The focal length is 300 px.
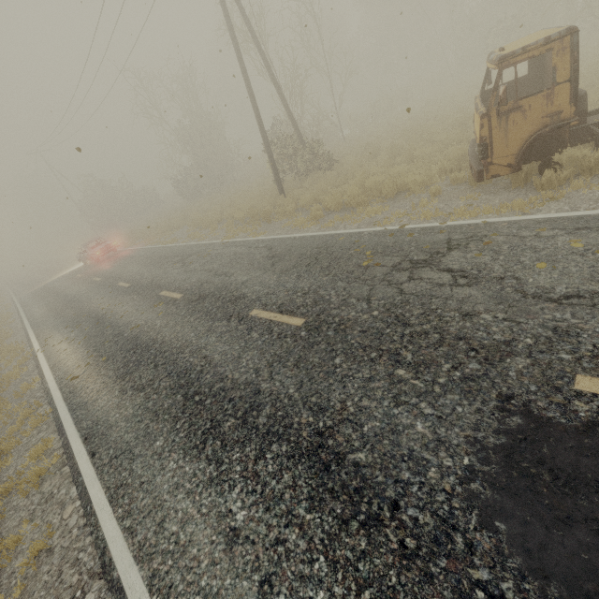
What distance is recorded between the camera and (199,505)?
10.7ft

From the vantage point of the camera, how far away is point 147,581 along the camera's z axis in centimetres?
289

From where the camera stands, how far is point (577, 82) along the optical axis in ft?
17.6

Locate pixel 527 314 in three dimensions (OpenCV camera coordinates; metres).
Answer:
(2.68, 0.18, 3.52)

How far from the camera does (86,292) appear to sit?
14461mm

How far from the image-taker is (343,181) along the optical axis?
535 inches

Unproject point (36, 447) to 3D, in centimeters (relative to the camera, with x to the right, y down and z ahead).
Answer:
(-484, 273, 552)

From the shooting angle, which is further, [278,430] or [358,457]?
[278,430]

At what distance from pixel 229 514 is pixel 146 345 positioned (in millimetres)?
4977

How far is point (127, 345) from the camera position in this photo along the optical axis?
7.43 m

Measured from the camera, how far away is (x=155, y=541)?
3.17 metres

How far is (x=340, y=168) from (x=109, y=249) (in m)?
16.7

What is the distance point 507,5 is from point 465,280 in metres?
32.0

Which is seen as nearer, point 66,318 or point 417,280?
point 417,280

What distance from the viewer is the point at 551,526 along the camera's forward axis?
205 cm

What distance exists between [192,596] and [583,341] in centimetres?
439

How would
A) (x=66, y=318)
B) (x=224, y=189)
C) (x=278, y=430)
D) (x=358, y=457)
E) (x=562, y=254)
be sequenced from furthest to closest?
1. (x=224, y=189)
2. (x=66, y=318)
3. (x=562, y=254)
4. (x=278, y=430)
5. (x=358, y=457)

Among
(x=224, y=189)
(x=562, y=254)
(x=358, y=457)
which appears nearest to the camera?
(x=358, y=457)

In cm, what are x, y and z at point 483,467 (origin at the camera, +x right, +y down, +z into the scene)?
(152, 139, 248)

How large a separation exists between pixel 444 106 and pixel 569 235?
1782 cm

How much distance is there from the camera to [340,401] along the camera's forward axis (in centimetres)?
356

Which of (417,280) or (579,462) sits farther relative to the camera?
(417,280)

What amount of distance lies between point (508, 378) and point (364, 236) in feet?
16.3
